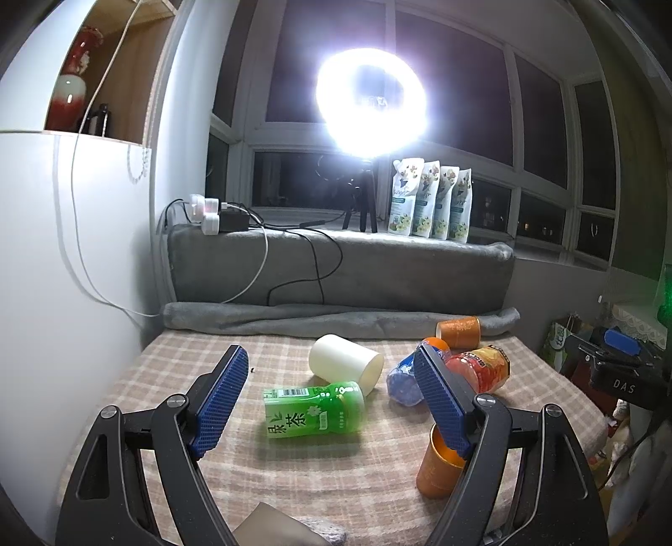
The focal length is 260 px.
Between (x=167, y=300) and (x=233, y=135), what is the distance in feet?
2.753

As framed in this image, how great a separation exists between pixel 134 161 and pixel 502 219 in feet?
5.799

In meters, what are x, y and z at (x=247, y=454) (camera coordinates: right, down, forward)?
(-0.096, 0.200, 0.235)

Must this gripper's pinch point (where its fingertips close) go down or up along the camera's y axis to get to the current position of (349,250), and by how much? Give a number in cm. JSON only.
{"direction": "up", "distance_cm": 9.3}

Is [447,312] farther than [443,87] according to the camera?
No

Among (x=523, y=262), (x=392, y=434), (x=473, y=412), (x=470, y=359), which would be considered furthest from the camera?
(x=523, y=262)

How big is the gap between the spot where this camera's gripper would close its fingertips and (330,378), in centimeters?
24.7

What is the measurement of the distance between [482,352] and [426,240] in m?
0.297

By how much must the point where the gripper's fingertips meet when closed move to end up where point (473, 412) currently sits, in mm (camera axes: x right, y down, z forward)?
(48, 10, -62)

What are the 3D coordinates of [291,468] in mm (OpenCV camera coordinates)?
(-43, 207, 225)

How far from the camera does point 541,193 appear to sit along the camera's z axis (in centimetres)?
124.3

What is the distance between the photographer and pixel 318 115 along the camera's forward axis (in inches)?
42.83

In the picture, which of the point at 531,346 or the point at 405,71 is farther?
the point at 531,346

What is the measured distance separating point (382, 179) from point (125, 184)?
1.126 metres

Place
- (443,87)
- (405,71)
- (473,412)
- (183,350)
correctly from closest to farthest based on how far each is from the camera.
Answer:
(473,412) < (183,350) < (405,71) < (443,87)

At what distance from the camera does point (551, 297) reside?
598 mm

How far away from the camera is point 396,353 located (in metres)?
0.472

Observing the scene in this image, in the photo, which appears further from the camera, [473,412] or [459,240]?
[459,240]

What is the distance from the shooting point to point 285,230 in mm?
519

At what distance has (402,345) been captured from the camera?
50.0 centimetres

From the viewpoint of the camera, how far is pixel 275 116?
3.509 feet

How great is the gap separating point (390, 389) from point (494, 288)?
1.389ft

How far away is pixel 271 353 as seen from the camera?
0.442 metres

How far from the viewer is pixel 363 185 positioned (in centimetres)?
55.9

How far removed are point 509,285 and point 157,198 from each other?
2.928 feet

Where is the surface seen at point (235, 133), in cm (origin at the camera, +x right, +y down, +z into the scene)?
(-44.4, -67.5, 100.2)

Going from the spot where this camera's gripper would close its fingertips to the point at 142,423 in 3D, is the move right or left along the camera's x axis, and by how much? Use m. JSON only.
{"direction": "left", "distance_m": 0.063}
